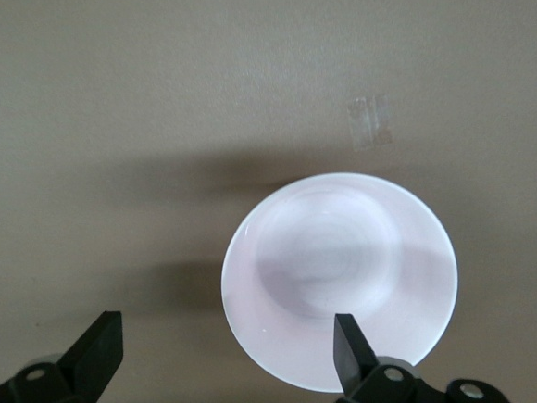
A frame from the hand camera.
Exercise: find the lateral displacement from the fingertips to the pink bowl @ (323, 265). In mm, please. No need to be exact.

Right 56 millimetres

if the hand moves 100 millimetres straight ahead, does it still fall short of the pink bowl

No

